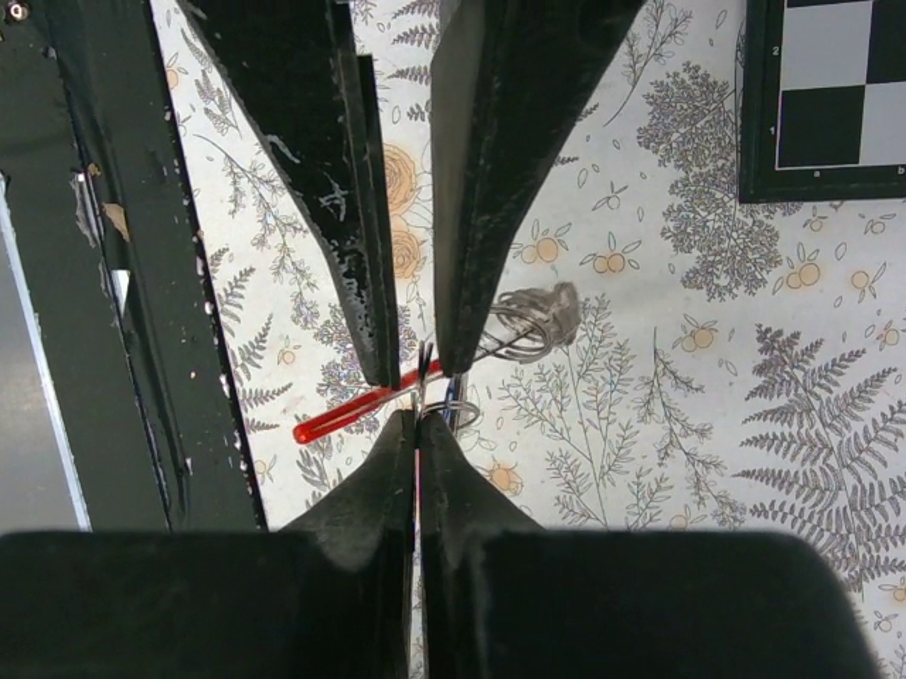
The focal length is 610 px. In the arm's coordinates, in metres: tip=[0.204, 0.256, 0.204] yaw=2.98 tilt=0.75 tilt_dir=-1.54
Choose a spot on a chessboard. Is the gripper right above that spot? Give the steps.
Chessboard: at (881, 77)
Going straight down, the gripper lands at: (483, 330)
Gap right in the image ≈ 0.180 m
Gap up in the image ≈ 0.121 m
Image right, in the arm's axes = (cos(yaw), sin(yaw)) = (cos(2.98), sin(2.98)) = (-0.987, 0.161)
Image up, in the arm's axes = (-sin(yaw), cos(yaw)) = (-0.161, -0.987)
Move = gap right × image right + gap up × image up = 0.180 × (-0.987, 0.161) + 0.121 × (-0.161, -0.987) = (-0.197, -0.090) m
Target = tip + move = (0.204, 0.256) + (-0.197, -0.090) = (0.007, 0.166) m
Distance to move = √((-0.197)² + (-0.090)²) = 0.217 m
Lined up (within 0.02 m)? 0.217 ≥ 0.02, so no
